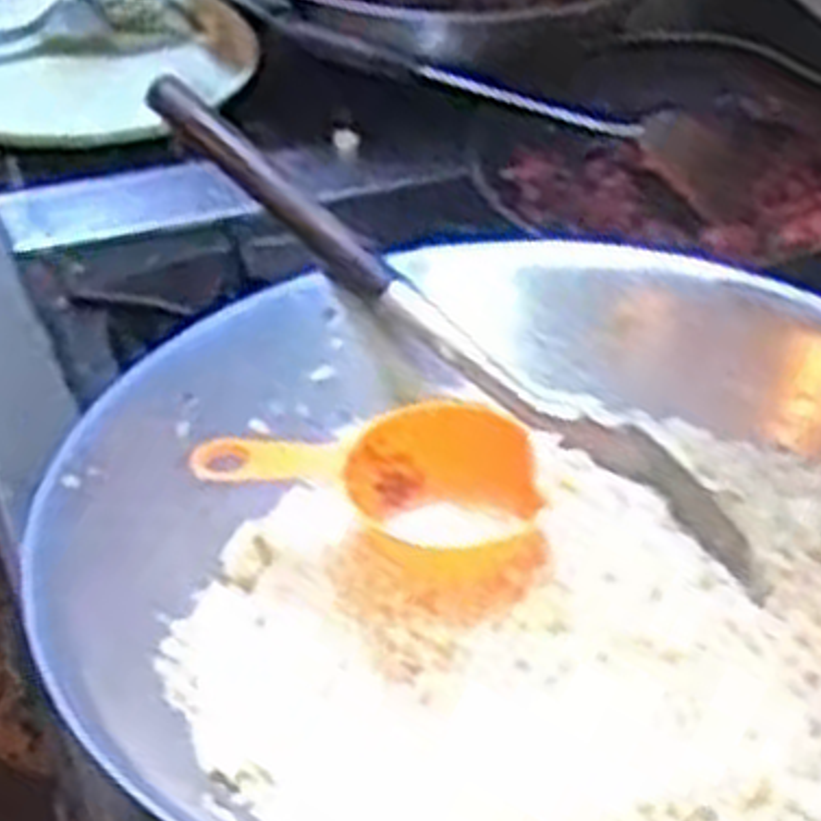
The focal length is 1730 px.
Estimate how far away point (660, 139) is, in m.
1.258
